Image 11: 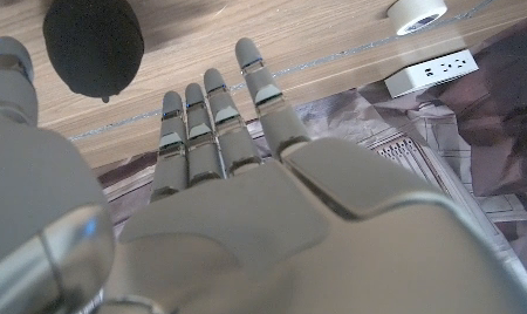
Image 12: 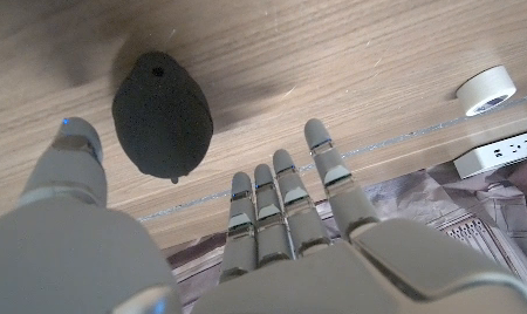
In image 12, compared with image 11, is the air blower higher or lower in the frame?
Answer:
Lower
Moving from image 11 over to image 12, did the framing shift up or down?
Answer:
Up
